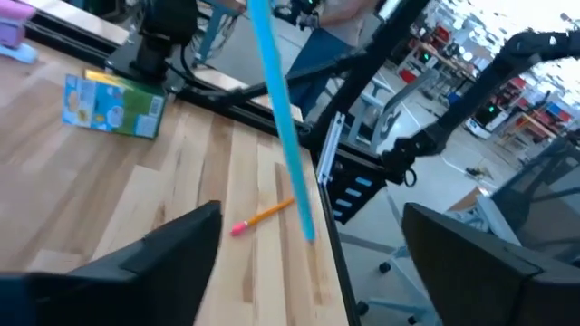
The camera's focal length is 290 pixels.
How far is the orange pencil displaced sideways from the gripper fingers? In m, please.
Left by 0.081 m.
